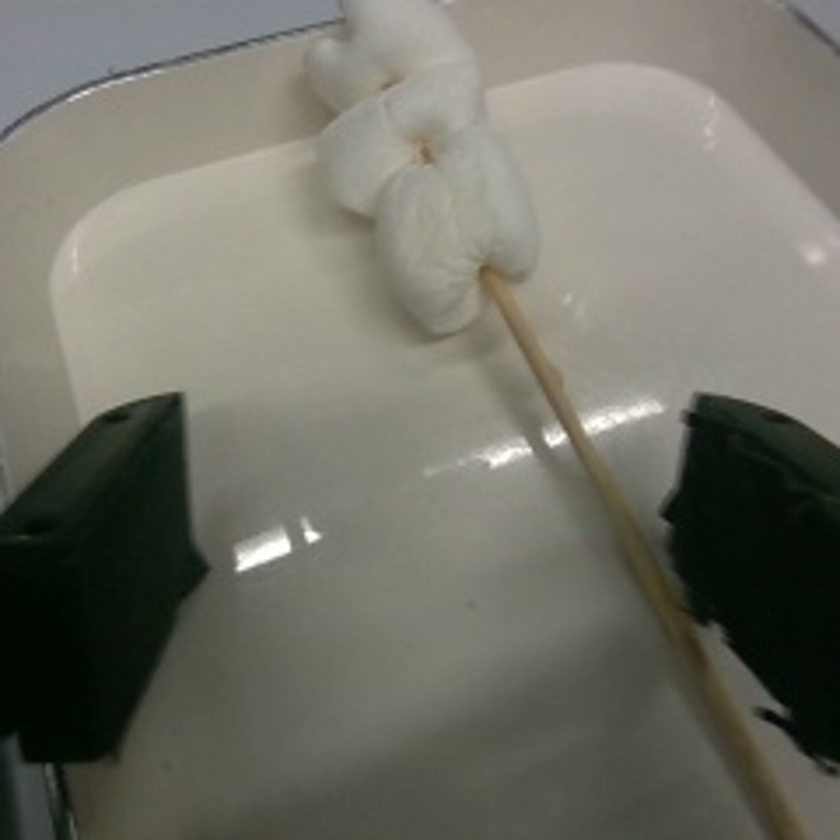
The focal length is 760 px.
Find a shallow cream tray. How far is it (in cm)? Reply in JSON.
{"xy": [411, 691], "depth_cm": 9.9}
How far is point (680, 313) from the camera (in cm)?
12.7
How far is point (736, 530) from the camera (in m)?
0.08
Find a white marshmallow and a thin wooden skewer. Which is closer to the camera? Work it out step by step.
White marshmallow: at (386, 134), depth ≈ 12.2 cm
Thin wooden skewer: at (757, 782), depth ≈ 9.3 cm
Compare the depths: 9.3 < 12.2
Answer: thin wooden skewer
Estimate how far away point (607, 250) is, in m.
0.13
